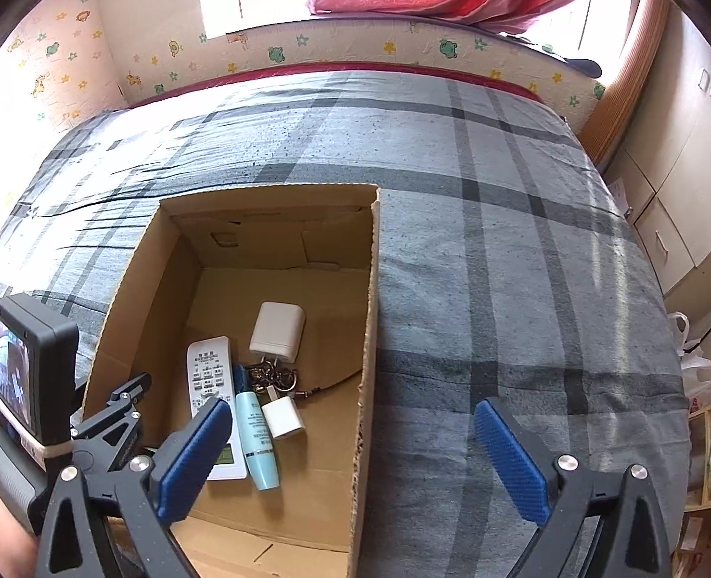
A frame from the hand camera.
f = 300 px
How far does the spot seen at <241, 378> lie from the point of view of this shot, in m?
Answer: 0.247 m
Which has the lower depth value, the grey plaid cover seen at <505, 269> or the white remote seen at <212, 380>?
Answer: The white remote
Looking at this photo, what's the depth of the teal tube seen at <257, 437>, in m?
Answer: 0.212 m
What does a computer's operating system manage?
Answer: its hardware and software
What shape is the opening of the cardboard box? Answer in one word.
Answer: rectangular
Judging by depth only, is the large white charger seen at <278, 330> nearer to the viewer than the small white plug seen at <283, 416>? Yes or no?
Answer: No
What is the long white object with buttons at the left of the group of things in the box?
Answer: a remote control
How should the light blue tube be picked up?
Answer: Grip gently around its middle
